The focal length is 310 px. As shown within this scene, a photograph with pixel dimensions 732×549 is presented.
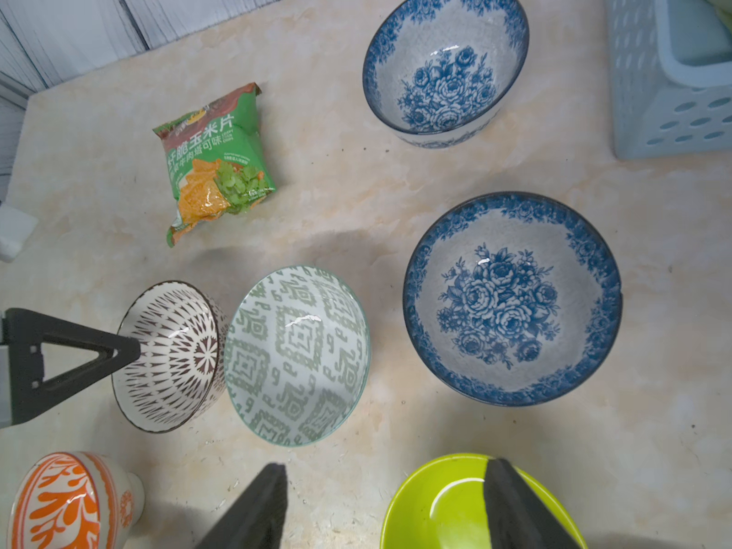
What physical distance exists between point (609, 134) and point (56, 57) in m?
0.706

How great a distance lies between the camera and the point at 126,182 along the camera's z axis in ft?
1.343

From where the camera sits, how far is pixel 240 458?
0.908 feet

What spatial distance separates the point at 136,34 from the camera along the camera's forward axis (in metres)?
0.442

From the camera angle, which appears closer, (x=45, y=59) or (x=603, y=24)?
(x=603, y=24)

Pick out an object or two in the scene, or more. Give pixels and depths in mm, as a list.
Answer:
- lime-green bowl (444, 512): 201 mm
- blue floral bowl (510, 299): 219 mm

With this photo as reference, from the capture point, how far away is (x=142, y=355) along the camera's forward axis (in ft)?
0.908

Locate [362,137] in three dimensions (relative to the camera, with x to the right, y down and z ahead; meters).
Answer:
(-0.003, -0.119, 0.296)

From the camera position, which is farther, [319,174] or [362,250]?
[319,174]

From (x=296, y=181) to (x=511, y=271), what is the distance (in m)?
0.214

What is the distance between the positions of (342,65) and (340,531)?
1.289 feet

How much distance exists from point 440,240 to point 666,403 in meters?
0.168

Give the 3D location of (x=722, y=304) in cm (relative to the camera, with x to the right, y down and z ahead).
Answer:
(22.0, 1.7, 17.8)

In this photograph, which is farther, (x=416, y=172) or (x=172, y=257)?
(x=172, y=257)

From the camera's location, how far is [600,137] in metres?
0.222

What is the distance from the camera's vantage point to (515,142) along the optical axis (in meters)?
0.244

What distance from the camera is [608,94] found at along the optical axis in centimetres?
22.5

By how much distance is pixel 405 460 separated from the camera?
226 mm
